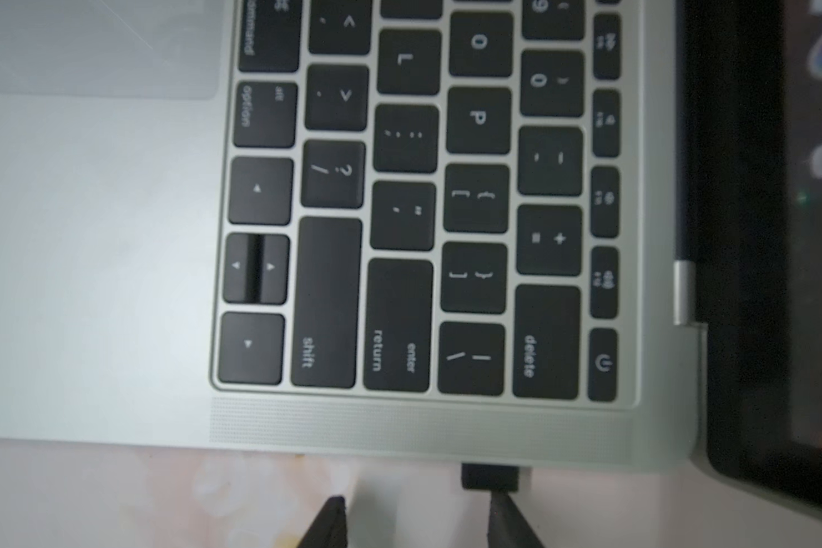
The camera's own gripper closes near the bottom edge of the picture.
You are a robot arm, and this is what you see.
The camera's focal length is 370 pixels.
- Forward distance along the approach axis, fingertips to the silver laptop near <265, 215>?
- 3.3 cm along the approach axis.
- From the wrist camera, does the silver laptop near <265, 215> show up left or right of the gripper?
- Left, as far as I can tell.
